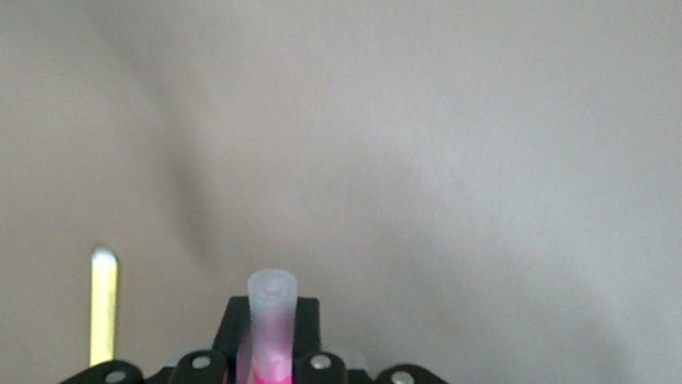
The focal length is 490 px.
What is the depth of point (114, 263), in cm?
32.7
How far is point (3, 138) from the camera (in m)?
0.31
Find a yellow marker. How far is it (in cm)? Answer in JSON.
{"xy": [104, 262], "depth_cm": 32.5}
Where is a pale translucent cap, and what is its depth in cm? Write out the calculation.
Pixel: (270, 287)
Edge pixels: (272, 269), (272, 382)
Size in pixels = 382 - 269 = 113 px
Physical size: about 3.7 cm
Depth = focal length * physical size / size in pixels = 490 * 3.7 / 113 = 16.0 cm
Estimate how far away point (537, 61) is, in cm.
30.1
